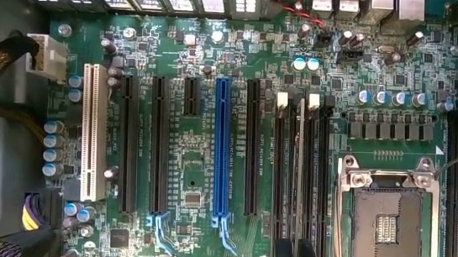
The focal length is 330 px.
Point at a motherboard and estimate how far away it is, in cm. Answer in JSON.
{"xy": [210, 140], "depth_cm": 22.5}
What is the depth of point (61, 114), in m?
0.217
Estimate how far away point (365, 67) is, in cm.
23.3
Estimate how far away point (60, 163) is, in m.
0.215
